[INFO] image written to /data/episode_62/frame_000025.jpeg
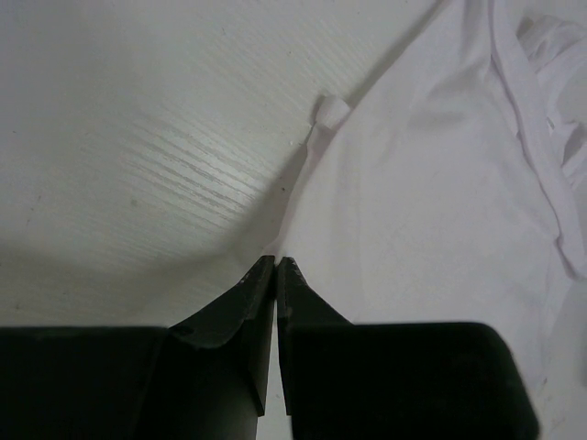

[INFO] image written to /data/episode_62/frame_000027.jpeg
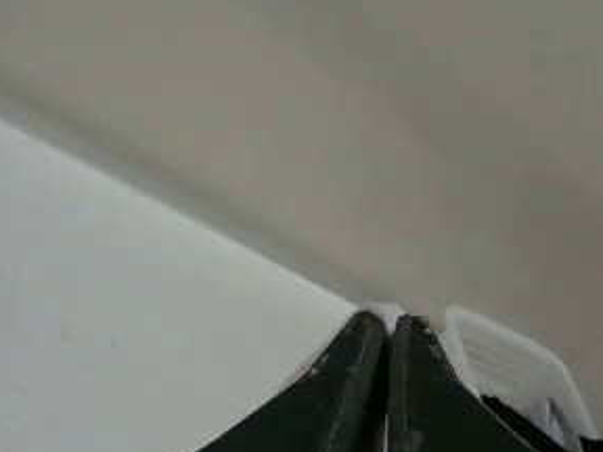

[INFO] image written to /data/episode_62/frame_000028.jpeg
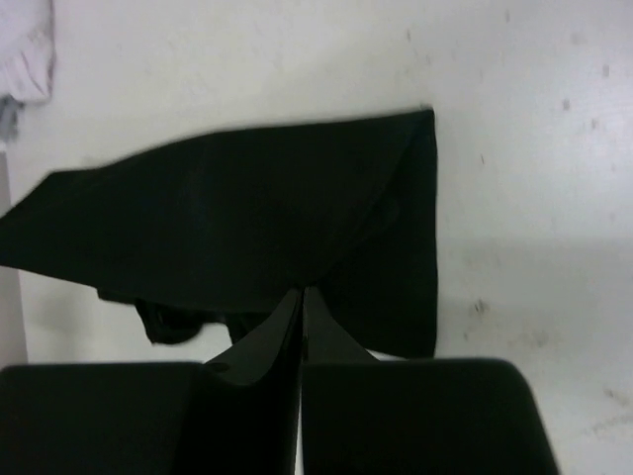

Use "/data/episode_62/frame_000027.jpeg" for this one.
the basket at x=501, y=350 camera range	99.3 cm.
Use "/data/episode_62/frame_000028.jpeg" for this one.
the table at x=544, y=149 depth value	18.9 cm.
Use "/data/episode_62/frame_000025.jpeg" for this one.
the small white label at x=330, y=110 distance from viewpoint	18.1 cm.
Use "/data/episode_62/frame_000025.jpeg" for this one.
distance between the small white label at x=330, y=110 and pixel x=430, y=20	10.2 cm.
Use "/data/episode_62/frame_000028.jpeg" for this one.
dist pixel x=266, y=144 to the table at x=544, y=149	17.9 cm.
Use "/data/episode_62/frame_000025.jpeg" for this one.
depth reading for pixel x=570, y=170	33.0 cm.
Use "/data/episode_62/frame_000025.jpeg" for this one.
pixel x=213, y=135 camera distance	15.0 cm.
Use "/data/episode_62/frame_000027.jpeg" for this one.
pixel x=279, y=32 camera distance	76.9 cm.
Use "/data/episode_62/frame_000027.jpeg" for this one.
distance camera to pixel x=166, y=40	76.6 cm.
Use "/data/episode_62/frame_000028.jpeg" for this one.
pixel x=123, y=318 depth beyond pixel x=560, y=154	25.5 cm.
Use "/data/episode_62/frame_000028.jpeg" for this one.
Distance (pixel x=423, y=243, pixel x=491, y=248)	3.7 cm.
